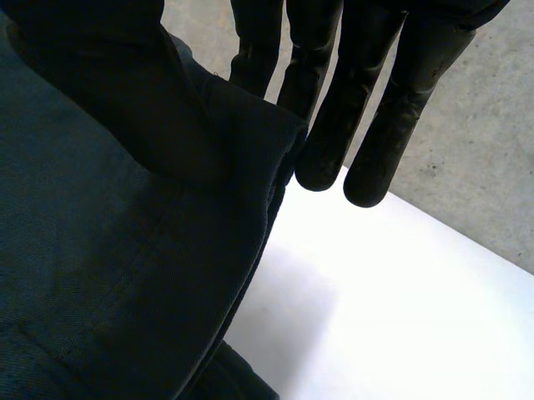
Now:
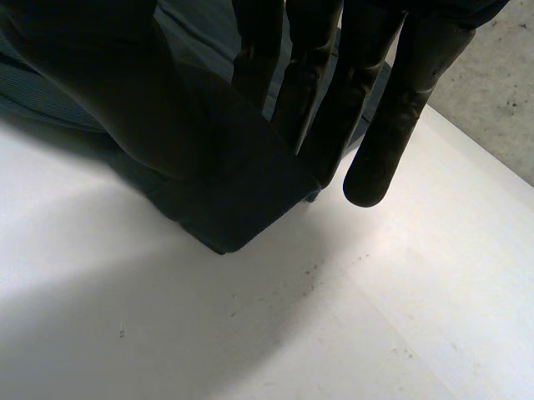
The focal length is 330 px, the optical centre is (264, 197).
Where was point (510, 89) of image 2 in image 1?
[426, 154]
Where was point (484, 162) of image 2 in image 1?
[423, 228]
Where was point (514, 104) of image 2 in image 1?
[434, 166]
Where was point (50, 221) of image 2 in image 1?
out of view
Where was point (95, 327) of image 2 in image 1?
out of view
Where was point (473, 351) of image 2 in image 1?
out of view
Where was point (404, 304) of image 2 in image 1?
out of view
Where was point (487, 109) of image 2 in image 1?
[412, 173]
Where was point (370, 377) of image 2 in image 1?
out of view
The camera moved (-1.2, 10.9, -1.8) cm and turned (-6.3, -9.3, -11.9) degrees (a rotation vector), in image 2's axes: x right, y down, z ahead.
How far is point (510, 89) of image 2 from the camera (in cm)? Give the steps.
In image 1: (426, 154)
Lens distortion: small
Corrected for the turn = (426, 154) rotated by (6.3, 9.3, 11.9) degrees = (512, 155)
Disparity in y = 155 - 89 = 66 px
Pixels from centre = 155 - 197 = -42 px
Depth = (focal length * move down - pixels from centre * move ahead) / disparity = (330 * 10.9 - (-42) * (-1.8)) / 66 = (3597 - 75.6) / 66 = 3521.4 / 66 = 53.4 cm
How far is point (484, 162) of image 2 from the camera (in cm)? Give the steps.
In image 1: (423, 228)
Lens distortion: small
Corrected for the turn = (423, 228) rotated by (6.3, 9.3, 11.9) degrees = (486, 234)
Disparity in y = 234 - 162 = 72 px
Pixels from centre = 234 - 197 = 37 px
Depth = (focal length * move down - pixels from centre * move ahead) / disparity = (330 * 10.9 - 37 * (-1.8)) / 72 = (3597 - (-66.6)) / 72 = 3663.6 / 72 = 50.9 cm
